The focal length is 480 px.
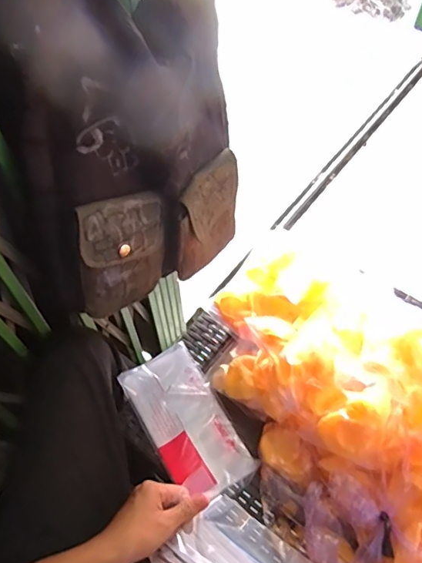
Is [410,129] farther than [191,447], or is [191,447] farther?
[410,129]

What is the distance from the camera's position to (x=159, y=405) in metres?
0.660

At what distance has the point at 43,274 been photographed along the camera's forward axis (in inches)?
23.24

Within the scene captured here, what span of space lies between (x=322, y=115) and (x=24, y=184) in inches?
51.91

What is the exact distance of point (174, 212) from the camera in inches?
22.32

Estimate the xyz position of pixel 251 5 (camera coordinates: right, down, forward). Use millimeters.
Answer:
(142, -1005, 1839)

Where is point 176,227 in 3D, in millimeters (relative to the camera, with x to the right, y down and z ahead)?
(-42, -64, 579)

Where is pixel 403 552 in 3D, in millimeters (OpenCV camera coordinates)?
(203, 288, 513)

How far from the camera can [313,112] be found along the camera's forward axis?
1.614 m

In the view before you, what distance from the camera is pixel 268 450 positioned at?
0.619m

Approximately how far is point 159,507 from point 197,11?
0.509 metres

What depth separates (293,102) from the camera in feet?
5.321

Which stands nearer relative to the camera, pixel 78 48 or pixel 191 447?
pixel 78 48

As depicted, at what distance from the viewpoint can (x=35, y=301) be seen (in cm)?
63.9

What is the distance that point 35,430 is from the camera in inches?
22.36

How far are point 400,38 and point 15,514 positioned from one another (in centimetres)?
192.8

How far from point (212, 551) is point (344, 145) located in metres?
1.338

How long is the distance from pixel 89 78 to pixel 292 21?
1.664 metres

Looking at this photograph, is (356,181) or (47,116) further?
(356,181)

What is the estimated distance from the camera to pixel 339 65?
1762mm

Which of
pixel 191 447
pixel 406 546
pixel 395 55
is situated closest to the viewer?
pixel 406 546

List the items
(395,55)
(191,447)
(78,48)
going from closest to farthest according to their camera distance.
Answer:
1. (78,48)
2. (191,447)
3. (395,55)

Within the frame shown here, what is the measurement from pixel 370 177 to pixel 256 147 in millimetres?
353
